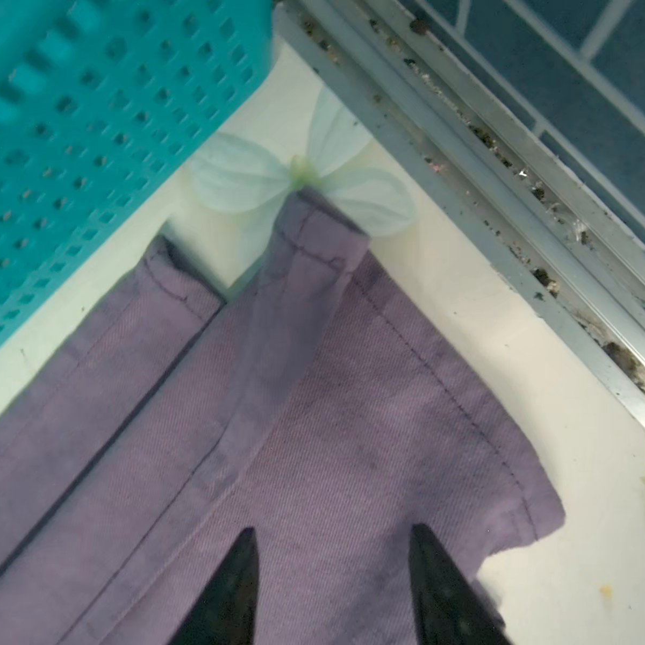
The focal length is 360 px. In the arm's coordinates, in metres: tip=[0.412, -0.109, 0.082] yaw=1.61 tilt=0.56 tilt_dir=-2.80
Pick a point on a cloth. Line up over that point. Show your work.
Cloth: at (323, 428)
Spot straight below the gripper: (355, 465)
Error right in the picture ≈ -0.014 m
Error up in the picture ≈ 0.015 m
Picture right, in the arm's axes = (cos(yaw), sin(yaw)) = (cos(1.61), sin(1.61)) = (-0.039, 0.999)
Picture up, in the arm's axes = (-sin(yaw), cos(yaw)) = (-0.999, -0.039)
Move = error right × picture right + error up × picture up = -0.014 × (-0.039, 0.999) + 0.015 × (-0.999, -0.039) = (-0.014, -0.015) m
Target = tip + move = (0.412, -0.109) + (-0.014, -0.015) = (0.398, -0.124) m
Distance to move = √((-0.014)² + (-0.015)²) = 0.021 m
Already lined up (within 0.02 m)? 0.021 ≥ 0.02, so no
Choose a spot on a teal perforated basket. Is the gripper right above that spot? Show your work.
Teal perforated basket: at (0, 122)
Spot straight below the gripper: (355, 465)
Error right in the picture ≈ -0.081 m
Error up in the picture ≈ 0.100 m
Picture right, in the arm's axes = (cos(yaw), sin(yaw)) = (cos(1.61), sin(1.61)) = (-0.039, 0.999)
Picture up, in the arm's axes = (-sin(yaw), cos(yaw)) = (-0.999, -0.039)
Move = error right × picture right + error up × picture up = -0.081 × (-0.039, 0.999) + 0.100 × (-0.999, -0.039) = (-0.097, -0.085) m
Target = tip + move = (0.412, -0.109) + (-0.097, -0.085) = (0.315, -0.194) m
Distance to move = √((-0.097)² + (-0.085)²) = 0.129 m
Lined up (within 0.02 m)? 0.129 ≥ 0.02, so no
